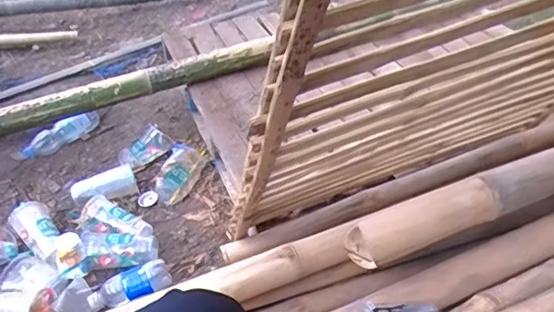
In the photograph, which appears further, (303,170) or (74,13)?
(74,13)

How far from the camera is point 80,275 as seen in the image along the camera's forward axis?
1.08 meters

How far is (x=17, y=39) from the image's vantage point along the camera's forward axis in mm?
1798

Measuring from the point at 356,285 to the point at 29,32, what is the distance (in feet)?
5.15

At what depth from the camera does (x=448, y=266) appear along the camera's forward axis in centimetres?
90.0

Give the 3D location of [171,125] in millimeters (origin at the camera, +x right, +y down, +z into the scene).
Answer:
(-306, -88, 1505)

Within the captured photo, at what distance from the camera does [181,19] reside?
84.34 inches

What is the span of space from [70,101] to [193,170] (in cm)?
35.0

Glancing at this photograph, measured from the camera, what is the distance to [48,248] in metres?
1.09

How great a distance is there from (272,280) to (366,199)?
1.007ft

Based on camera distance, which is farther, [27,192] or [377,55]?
[27,192]

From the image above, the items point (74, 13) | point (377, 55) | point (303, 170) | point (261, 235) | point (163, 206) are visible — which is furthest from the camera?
point (74, 13)

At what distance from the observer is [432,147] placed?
3.549 ft

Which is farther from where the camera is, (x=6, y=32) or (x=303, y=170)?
(x=6, y=32)

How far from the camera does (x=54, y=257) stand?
1081 millimetres

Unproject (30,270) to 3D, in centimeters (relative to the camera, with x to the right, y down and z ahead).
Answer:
(-50.6, 23.6, 106.9)

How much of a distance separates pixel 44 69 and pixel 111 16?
1.330 feet

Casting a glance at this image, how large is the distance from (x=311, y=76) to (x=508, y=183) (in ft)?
1.71

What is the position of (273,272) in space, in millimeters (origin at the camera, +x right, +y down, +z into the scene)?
(-5, 189, 845)

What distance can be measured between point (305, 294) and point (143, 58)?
1208 mm

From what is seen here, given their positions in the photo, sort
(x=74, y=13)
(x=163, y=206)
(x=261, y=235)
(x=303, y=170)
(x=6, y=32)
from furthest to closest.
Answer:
(x=74, y=13)
(x=6, y=32)
(x=163, y=206)
(x=261, y=235)
(x=303, y=170)

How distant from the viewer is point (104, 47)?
188.7 cm

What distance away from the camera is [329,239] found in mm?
871
